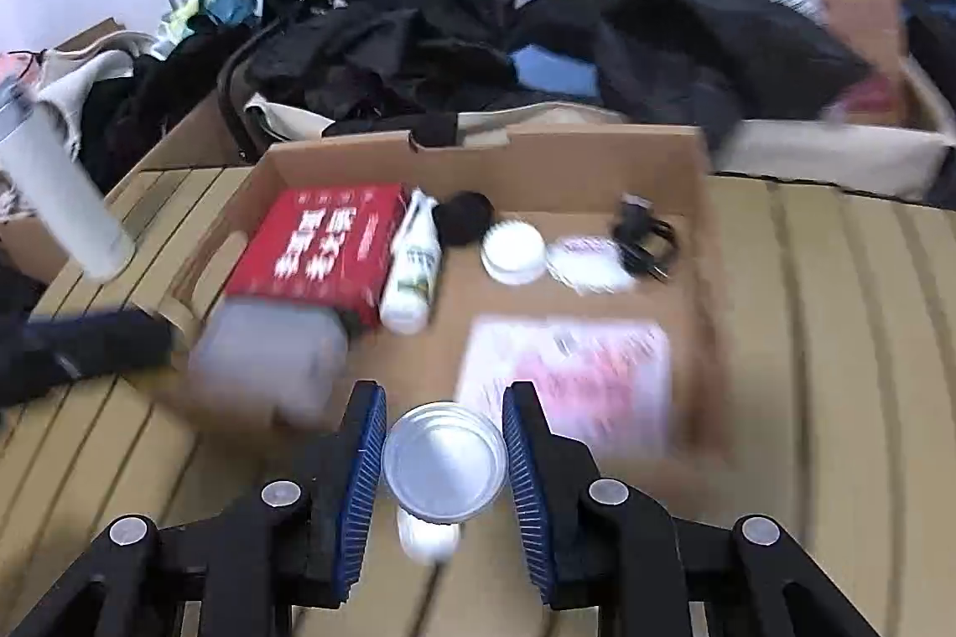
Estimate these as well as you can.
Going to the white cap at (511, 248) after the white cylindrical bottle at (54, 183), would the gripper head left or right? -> Right.
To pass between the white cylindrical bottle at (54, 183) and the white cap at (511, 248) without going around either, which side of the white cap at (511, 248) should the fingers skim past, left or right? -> Left.
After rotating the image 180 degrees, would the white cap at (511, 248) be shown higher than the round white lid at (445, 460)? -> No.
